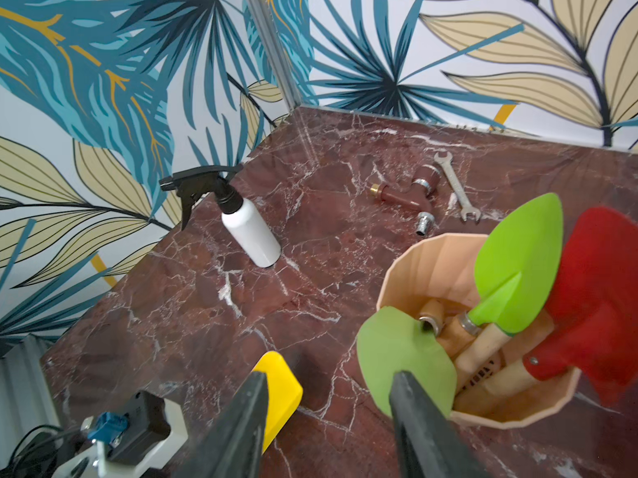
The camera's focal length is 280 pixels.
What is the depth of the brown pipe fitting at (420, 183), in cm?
41.4
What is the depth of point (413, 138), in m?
0.54
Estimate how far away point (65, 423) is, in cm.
38.0
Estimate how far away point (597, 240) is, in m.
0.15
